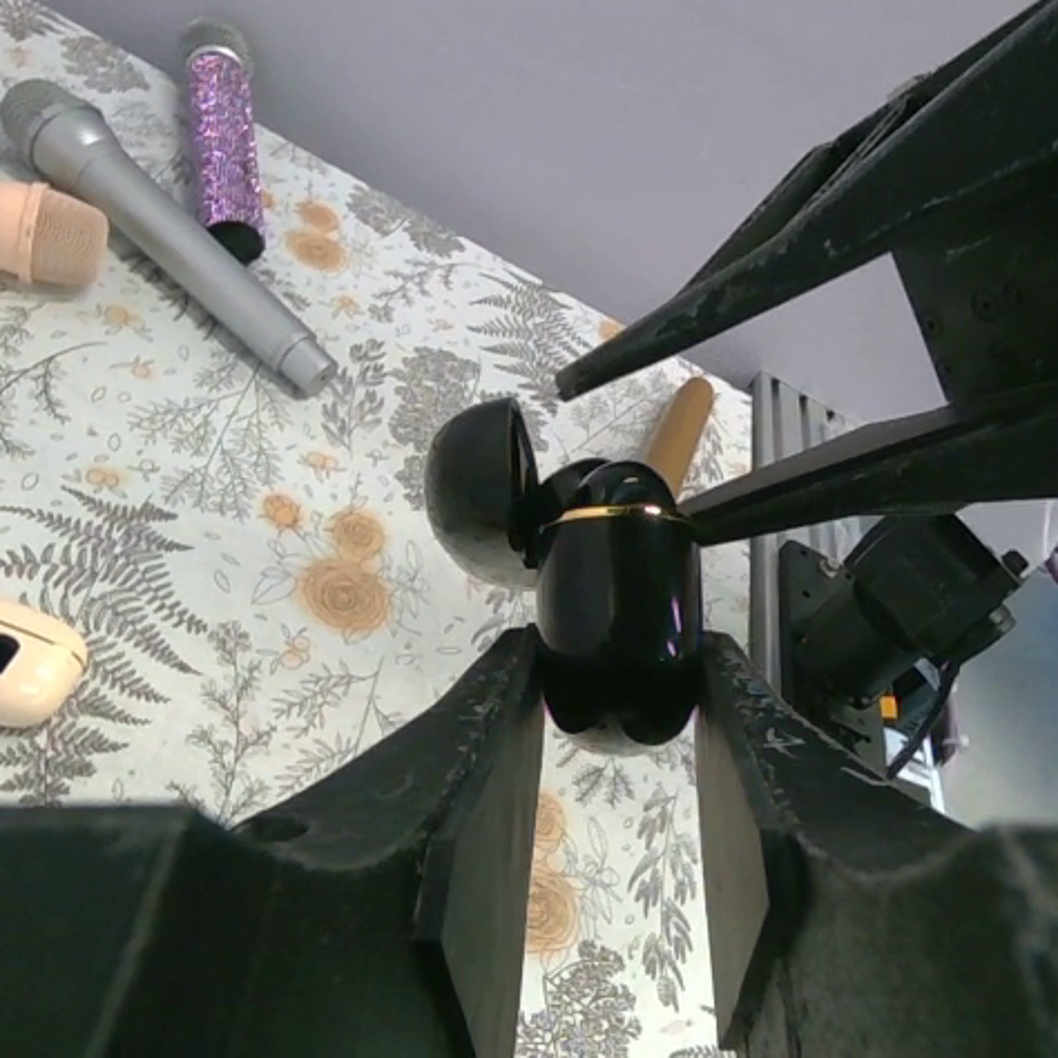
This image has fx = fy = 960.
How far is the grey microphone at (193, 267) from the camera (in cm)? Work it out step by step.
True size ≈ 23.5 cm
Edge pixels: (13, 87), (316, 390)
Size in pixels = √((316 - 13)² + (390 - 87)²) = 429 px
Depth = focal length × true size / size in pixels = 960 × 23.5 / 429 = 52.6 cm
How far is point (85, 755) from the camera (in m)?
0.36
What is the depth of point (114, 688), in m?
0.38
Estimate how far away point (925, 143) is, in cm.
13.3
